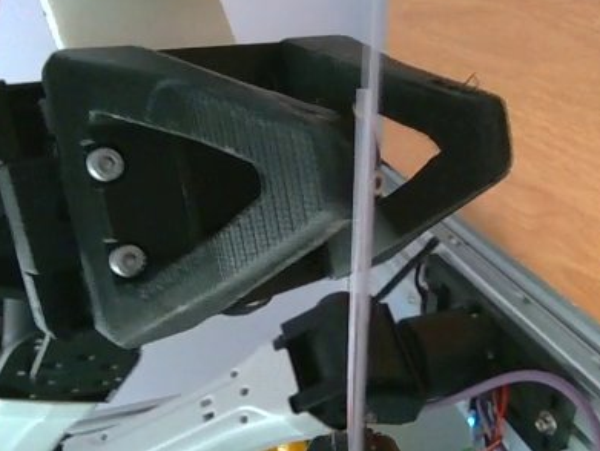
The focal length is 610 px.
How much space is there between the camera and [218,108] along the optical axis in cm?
10.2

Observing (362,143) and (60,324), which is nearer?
(362,143)

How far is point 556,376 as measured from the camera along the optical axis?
360mm

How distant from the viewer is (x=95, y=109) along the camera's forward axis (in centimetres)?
12.6

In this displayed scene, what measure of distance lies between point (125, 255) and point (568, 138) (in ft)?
0.95

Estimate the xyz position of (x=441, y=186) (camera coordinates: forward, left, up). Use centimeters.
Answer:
(11.3, -2.7, 0.7)

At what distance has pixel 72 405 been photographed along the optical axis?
29.5cm

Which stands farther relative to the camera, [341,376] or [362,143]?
[341,376]

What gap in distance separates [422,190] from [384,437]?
5.0 cm

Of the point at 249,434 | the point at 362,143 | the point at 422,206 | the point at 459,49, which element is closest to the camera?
the point at 362,143

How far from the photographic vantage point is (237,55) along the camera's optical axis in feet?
0.49

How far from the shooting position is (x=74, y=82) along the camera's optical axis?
0.13m

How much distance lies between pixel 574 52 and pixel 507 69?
68 millimetres

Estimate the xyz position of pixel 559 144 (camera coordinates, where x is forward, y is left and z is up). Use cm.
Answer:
(35.0, -15.5, 4.8)

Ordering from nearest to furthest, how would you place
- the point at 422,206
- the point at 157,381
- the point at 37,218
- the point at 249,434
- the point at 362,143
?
the point at 362,143 < the point at 422,206 < the point at 37,218 < the point at 249,434 < the point at 157,381

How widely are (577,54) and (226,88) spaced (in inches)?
11.34

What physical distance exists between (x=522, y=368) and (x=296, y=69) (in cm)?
32.0

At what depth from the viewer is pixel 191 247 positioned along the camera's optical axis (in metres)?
0.14

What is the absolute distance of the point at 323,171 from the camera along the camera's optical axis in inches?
3.44

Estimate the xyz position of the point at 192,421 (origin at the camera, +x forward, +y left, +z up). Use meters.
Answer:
(0.406, 0.072, -0.132)

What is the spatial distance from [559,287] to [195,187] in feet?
0.97

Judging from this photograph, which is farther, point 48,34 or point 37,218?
point 48,34

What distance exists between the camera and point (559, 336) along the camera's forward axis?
37.1 centimetres
